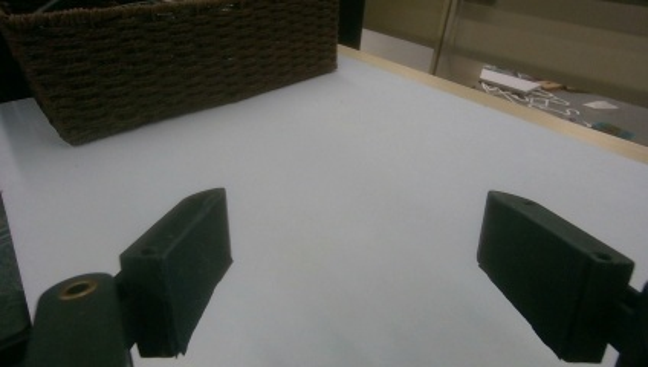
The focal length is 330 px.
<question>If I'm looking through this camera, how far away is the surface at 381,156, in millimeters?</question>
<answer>340</answer>
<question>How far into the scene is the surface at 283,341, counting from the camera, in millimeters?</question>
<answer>191</answer>
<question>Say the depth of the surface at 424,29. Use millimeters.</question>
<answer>1727</answer>
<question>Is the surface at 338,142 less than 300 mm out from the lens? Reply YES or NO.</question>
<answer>NO.</answer>
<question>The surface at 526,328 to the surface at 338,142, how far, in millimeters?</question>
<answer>232</answer>
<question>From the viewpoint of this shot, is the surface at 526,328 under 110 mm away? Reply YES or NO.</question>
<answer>NO.</answer>
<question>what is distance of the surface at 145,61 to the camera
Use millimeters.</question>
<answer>342</answer>
